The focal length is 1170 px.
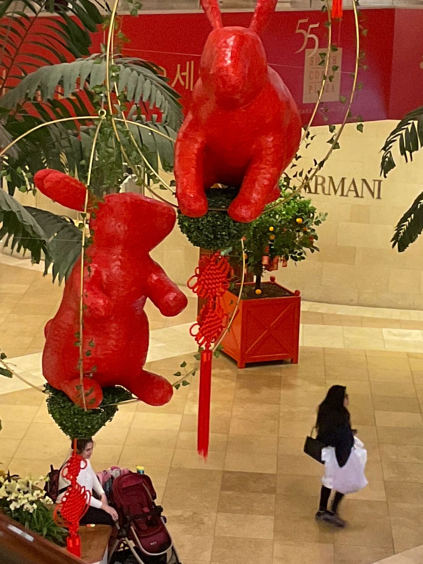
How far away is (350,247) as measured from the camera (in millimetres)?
13618

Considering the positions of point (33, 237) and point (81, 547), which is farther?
point (81, 547)

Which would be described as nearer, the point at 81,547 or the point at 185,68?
the point at 185,68

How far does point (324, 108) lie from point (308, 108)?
1188 millimetres

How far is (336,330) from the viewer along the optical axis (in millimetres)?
12903

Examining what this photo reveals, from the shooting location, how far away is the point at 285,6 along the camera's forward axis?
486 cm

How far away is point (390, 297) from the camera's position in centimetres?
1368

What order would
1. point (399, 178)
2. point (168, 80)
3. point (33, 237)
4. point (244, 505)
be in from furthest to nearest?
point (399, 178) > point (244, 505) > point (168, 80) > point (33, 237)

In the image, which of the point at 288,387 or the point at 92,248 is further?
the point at 288,387

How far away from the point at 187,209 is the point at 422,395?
340 inches

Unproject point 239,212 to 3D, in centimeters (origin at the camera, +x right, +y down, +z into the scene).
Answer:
(7, -16, 272)

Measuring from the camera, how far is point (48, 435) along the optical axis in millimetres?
9736

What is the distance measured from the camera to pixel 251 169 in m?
2.74

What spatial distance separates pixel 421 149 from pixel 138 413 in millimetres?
5023

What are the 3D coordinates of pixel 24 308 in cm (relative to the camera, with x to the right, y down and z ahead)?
(-156, 22, 973)

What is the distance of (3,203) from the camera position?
4.19m

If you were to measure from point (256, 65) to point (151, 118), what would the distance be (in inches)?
75.9

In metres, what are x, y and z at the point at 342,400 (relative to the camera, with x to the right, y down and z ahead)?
(0.91, 0.82, 8.18)

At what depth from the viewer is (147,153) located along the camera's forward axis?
12.8 ft

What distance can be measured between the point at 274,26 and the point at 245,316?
25.6 ft

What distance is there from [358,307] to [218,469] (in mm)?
4874

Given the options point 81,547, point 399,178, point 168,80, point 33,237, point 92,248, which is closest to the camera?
point 92,248

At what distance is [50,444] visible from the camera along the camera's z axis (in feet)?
31.3
